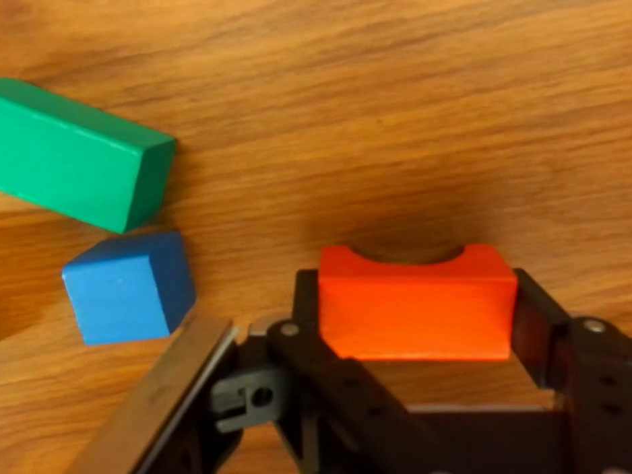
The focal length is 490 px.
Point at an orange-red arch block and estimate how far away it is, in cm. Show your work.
Pixel: (415, 320)
Edges: (418, 264), (418, 360)
Apparent span = 360 - 264 = 96 px
Physical span ≈ 3.0 cm
Depth = focal length · physical span / apparent span = 490 · 3.0 / 96 = 15.3 cm
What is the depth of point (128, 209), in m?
0.15
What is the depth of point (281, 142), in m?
0.17
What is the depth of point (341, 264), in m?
0.16
